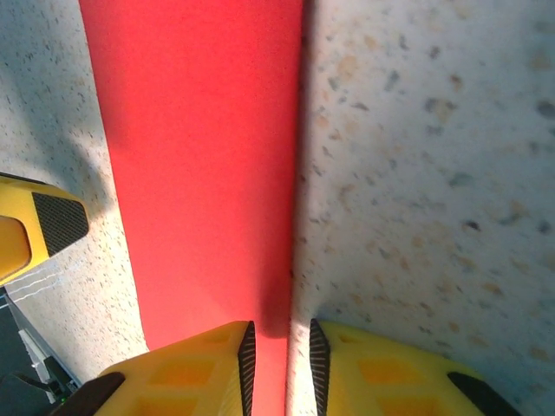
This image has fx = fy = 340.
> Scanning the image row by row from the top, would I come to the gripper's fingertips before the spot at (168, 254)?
No.
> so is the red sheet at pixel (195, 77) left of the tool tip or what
Yes
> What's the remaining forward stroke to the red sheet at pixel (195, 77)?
About 2.5 cm along the axis.
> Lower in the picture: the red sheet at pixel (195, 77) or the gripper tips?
The gripper tips are lower in the picture.
